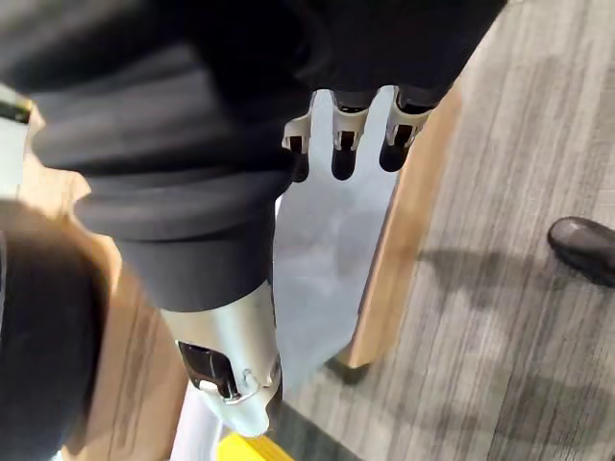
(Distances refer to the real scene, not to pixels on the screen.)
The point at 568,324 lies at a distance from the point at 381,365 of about 13.1 in.
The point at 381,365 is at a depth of 24.5 in.
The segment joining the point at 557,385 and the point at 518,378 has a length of 2.1 in.
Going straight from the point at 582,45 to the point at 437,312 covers 20.6 in.
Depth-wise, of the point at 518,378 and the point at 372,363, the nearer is the point at 518,378.
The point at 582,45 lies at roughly 18.5 in from the camera.
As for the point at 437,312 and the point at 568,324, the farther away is the point at 437,312.
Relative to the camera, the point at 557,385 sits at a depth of 18.1 in.
